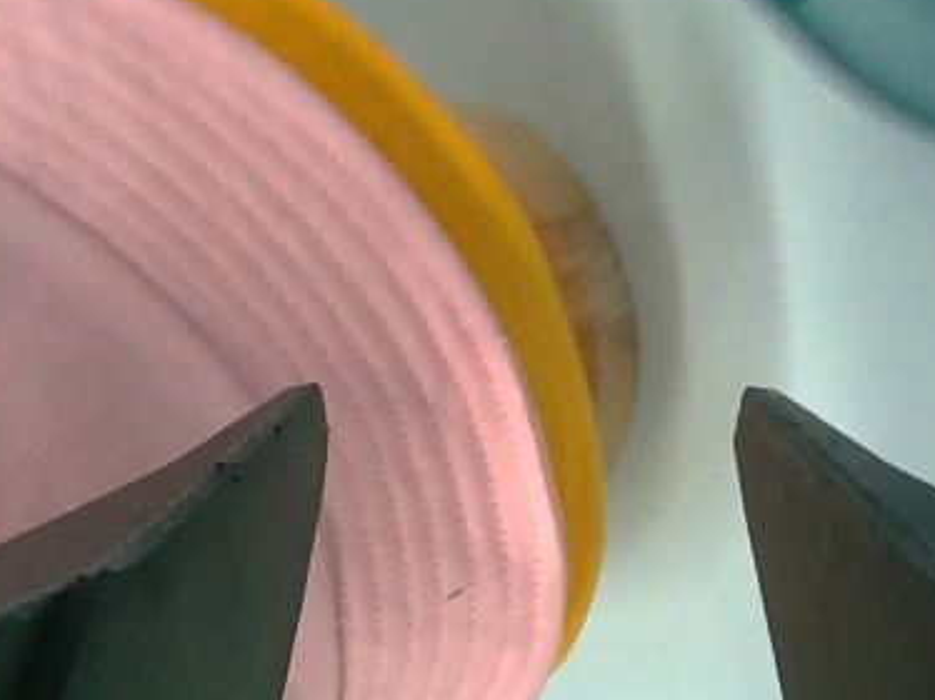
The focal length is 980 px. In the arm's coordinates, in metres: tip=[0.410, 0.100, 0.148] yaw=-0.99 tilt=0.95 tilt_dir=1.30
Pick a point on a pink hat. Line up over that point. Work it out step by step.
Pink hat: pixel (208, 188)
Going straight down, the gripper lands at: (896, 266)
Gap right in the image ≈ -0.083 m
Gap up in the image ≈ 0.027 m
Image right, in the arm's axes = (cos(yaw), sin(yaw)) = (cos(-0.99), sin(-0.99)) = (0.549, -0.836)
Image up, in the arm's axes = (-sin(yaw), cos(yaw)) = (0.836, 0.549)
Move = gap right × image right + gap up × image up = -0.083 × (0.549, -0.836) + 0.027 × (0.836, 0.549) = (-0.023, 0.084) m
New position = tip + move = (0.410, 0.100) + (-0.023, 0.084) = (0.387, 0.184) m
Length of the move = √((-0.023)² + 0.084²) = 0.087 m
Already lined up (within 0.02 m)? 0.087 ≥ 0.02, so no
